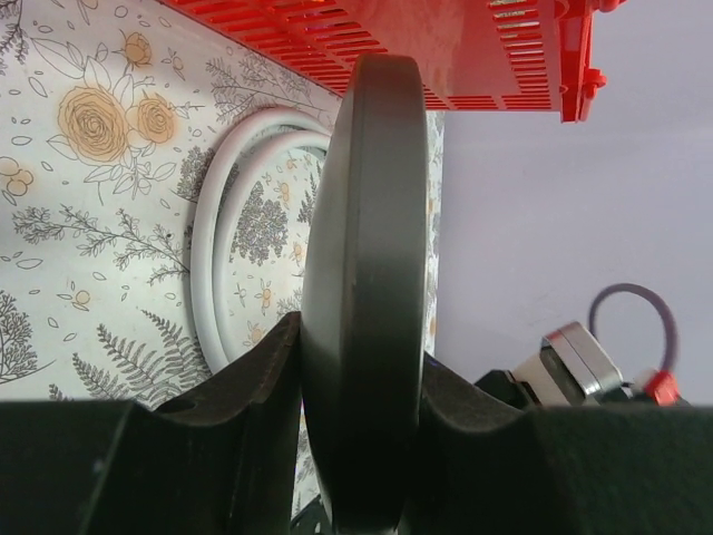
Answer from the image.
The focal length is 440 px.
Please determine how far apart the surface at (291, 89) and the surface at (445, 116) are.
1) 21.1 cm 2) 59.8 cm 3) 100.6 cm 4) 35.5 cm
=> 2) 59.8 cm
Depth ordering question: the surface at (359, 115) in front of the surface at (86, 480) relative to the camera?
1) Yes 2) No
=> 2) No
How far from the camera would you say the surface at (291, 89) is?
1) 77.4 cm 2) 39.4 cm
=> 2) 39.4 cm
Compare the surface at (125, 370) with the surface at (445, 116): which one is closer to the camera?
1) the surface at (445, 116) 2) the surface at (125, 370)
=> 2) the surface at (125, 370)
